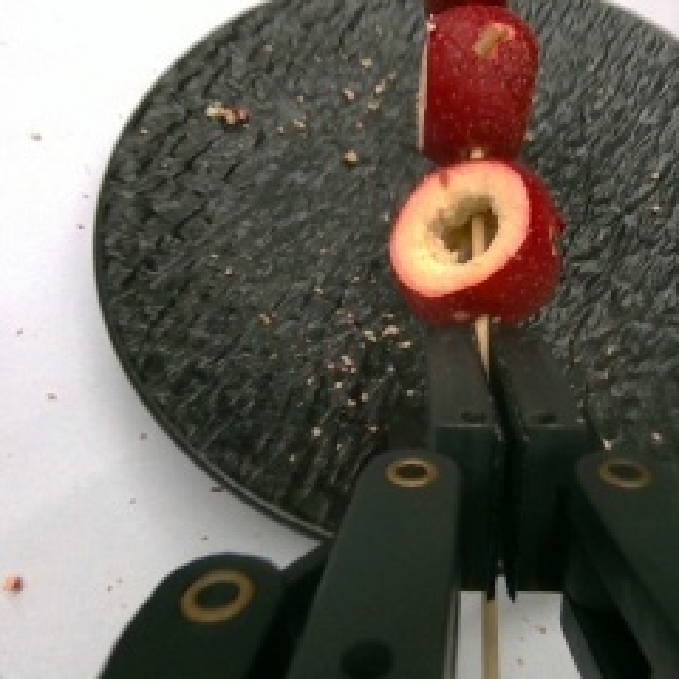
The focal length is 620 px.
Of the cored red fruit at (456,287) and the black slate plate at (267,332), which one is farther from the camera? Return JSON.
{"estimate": "black slate plate"}

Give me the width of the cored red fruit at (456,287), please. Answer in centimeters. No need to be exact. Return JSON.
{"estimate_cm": 3}

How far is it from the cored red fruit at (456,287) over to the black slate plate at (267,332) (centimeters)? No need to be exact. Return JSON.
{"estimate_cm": 8}

